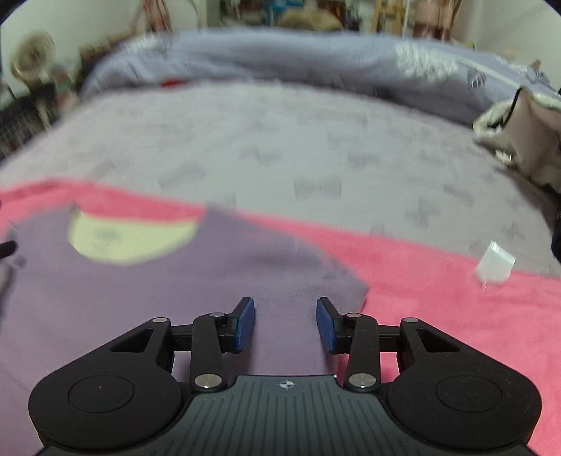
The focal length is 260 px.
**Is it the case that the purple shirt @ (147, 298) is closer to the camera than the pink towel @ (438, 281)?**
yep

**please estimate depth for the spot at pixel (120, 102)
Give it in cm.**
roughly 52.5 centimeters

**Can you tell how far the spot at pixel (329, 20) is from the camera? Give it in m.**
roughly 1.004 meters

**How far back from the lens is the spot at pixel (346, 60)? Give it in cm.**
roughly 52.4 centimeters

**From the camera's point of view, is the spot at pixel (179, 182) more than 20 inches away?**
nope

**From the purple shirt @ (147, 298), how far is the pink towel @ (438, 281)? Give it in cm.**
roughly 23.0 centimeters

